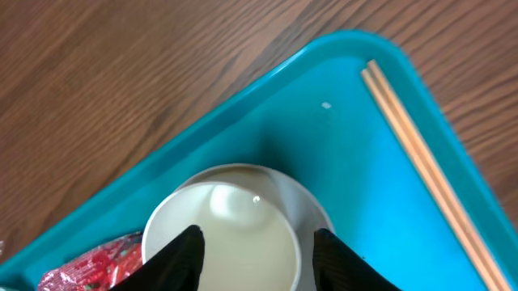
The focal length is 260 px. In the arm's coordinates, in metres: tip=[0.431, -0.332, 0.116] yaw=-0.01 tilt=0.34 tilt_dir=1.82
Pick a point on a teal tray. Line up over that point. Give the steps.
Teal tray: at (301, 125)
Spot straight below the gripper: (270, 175)
Offset right in the image ≈ 0.023 m
Offset up in the image ≈ 0.035 m
Image right, in the arm's axes = (cos(yaw), sin(yaw)) = (cos(-0.01), sin(-0.01)) = (1.000, -0.010)
Image up, in the arm's axes = (-sin(yaw), cos(yaw)) = (0.010, 1.000)
Move = offset right × image right + offset up × image up = 0.023 × (1.000, -0.010) + 0.035 × (0.010, 1.000) = (0.023, 0.035) m
New position = tip + move = (0.431, -0.332) + (0.023, 0.035) = (0.454, -0.297) m
Distance to move = √(0.023² + 0.035²) = 0.042 m
Lined up already (within 0.02 m)? 0.042 ≥ 0.02, so no
